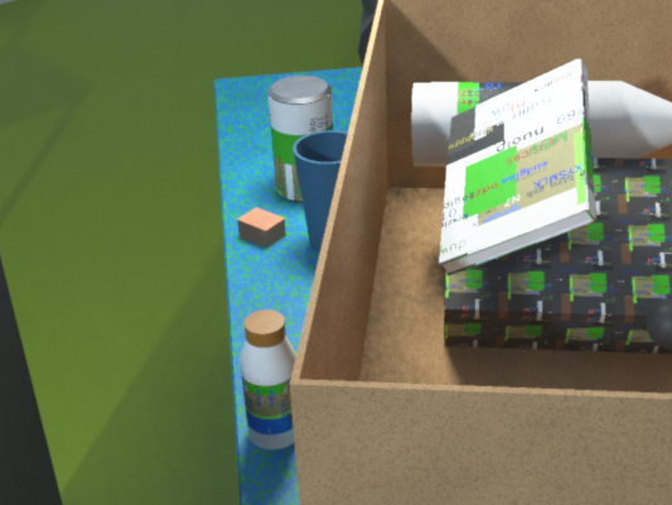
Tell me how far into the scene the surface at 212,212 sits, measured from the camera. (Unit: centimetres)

Maybe 264.9 centimeters.

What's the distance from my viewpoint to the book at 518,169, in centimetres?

About 83.2 centimeters from the camera.

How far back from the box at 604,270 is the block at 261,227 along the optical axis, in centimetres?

Depth difference is 19.2 centimeters.

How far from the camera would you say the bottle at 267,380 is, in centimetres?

The camera is 79.7 centimeters from the bottle at 267,380.

